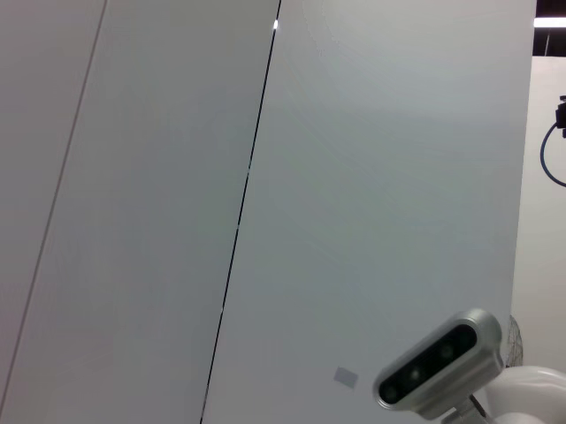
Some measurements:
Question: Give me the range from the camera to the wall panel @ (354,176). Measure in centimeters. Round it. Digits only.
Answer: 80

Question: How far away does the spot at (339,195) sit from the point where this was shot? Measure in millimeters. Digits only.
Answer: 795

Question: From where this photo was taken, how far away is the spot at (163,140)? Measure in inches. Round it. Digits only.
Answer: 24

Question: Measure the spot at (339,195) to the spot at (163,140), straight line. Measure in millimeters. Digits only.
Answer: 294

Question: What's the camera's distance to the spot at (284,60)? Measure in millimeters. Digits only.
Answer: 859

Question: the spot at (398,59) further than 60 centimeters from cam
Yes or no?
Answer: yes

